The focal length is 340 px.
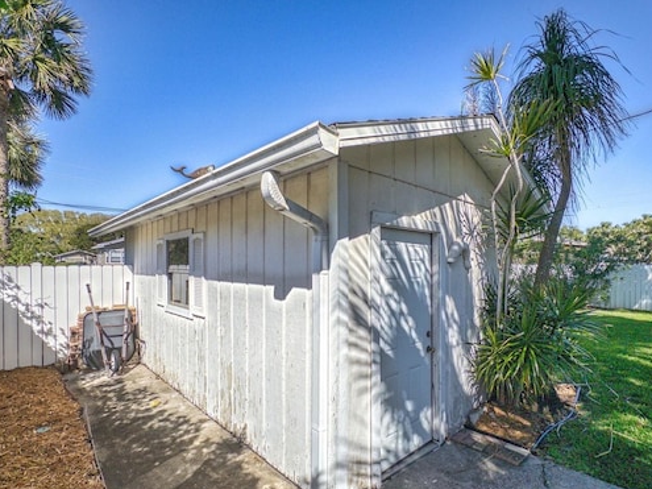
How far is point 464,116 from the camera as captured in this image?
3.36 metres

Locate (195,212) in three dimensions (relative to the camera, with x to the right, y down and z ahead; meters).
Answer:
(-1.80, -0.43, 4.78)

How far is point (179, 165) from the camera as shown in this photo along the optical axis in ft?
18.8

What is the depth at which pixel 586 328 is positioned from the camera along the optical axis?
419 cm

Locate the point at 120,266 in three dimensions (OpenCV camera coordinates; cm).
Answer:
(-432, 49, 722)

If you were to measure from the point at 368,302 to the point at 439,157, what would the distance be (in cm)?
196

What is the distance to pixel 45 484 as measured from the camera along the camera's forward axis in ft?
9.27

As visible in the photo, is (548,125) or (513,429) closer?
(513,429)

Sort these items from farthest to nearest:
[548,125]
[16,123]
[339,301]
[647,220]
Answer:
[647,220] > [16,123] > [548,125] > [339,301]

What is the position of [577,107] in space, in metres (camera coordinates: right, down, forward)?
(3.49, -1.89, 4.72)

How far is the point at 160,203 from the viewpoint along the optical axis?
14.3ft

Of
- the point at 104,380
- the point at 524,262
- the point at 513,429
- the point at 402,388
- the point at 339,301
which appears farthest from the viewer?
the point at 524,262

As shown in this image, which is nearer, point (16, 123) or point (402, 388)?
point (402, 388)

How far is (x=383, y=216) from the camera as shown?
3.06m

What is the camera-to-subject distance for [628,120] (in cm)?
490

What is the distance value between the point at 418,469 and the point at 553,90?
5087mm

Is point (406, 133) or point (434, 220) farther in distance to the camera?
point (434, 220)

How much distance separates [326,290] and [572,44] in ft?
16.9

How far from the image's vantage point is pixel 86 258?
16.2 metres

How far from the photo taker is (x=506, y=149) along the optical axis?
3.75 metres

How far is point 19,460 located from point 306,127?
3999mm

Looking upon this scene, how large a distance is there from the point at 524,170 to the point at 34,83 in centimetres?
1021

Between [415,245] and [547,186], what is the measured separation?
356 cm
